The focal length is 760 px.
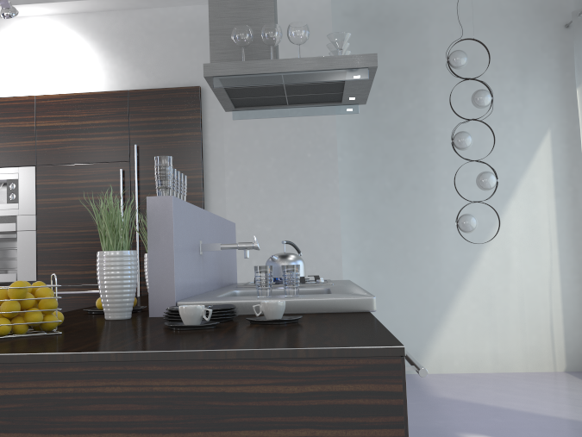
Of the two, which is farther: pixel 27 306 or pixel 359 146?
pixel 359 146

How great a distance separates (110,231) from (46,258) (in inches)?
146

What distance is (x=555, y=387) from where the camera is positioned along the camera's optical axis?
613cm

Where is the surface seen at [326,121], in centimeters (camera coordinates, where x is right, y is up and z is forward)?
(28, 79, 623)

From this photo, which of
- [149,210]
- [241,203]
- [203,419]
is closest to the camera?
[203,419]

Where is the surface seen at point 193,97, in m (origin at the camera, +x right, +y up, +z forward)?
(-0.80, 0.99, 6.22)

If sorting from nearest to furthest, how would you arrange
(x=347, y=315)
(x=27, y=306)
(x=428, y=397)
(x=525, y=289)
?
(x=27, y=306)
(x=347, y=315)
(x=428, y=397)
(x=525, y=289)

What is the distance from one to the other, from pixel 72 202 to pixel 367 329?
460cm

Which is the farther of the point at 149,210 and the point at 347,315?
the point at 149,210

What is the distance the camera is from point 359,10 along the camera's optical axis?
715 centimetres

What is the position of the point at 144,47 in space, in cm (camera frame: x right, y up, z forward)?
(-123, 144, 632)

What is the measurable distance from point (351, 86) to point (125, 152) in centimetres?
249

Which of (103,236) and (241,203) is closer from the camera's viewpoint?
(103,236)

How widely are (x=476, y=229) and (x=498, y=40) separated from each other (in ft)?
5.69

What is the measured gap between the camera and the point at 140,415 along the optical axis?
169cm

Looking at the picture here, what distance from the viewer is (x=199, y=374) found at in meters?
1.70

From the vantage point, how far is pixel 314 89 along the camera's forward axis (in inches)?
176

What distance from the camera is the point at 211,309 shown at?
2.26 meters

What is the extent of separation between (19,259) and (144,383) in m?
4.89

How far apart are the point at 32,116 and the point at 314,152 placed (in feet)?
7.80

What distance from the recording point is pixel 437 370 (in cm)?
695

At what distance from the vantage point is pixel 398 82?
280 inches

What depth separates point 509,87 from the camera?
278 inches
